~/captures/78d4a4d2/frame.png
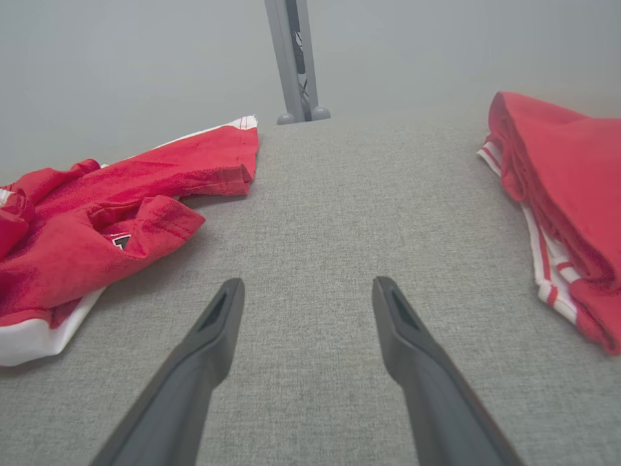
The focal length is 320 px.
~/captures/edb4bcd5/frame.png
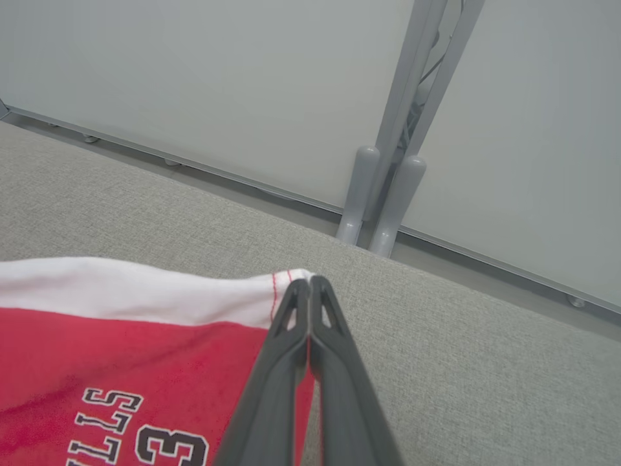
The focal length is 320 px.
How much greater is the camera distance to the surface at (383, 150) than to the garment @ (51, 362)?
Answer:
36.4 centimetres.
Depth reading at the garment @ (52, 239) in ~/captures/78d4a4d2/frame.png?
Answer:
17.3 centimetres.
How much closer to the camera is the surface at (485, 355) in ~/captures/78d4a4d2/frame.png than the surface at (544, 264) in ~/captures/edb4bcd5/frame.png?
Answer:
42.2 centimetres.
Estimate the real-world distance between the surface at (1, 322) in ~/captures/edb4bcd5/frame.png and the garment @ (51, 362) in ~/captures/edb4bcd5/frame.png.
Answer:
4.5 centimetres.
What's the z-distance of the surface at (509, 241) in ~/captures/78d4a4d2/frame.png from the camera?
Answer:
18.4 centimetres.
